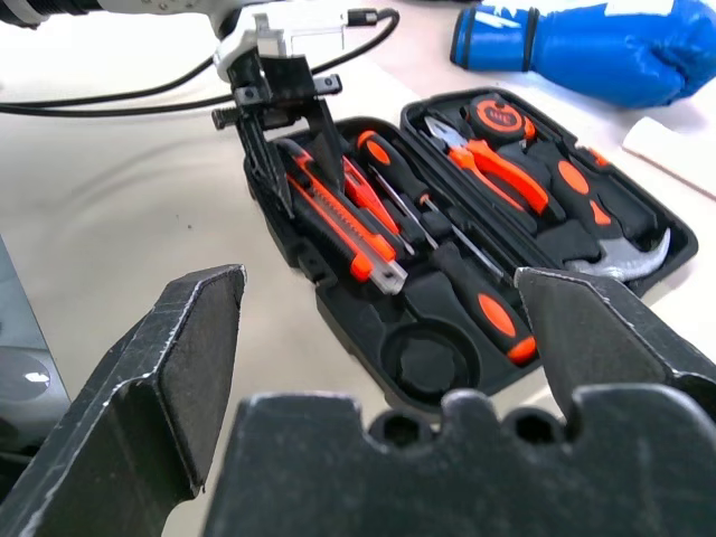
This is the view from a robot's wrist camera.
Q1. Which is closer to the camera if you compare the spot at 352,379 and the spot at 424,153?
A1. Looks like the spot at 352,379.

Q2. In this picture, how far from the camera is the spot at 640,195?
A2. I'd estimate 35.8 cm.

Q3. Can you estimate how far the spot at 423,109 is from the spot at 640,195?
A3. Looks like 19.9 cm.

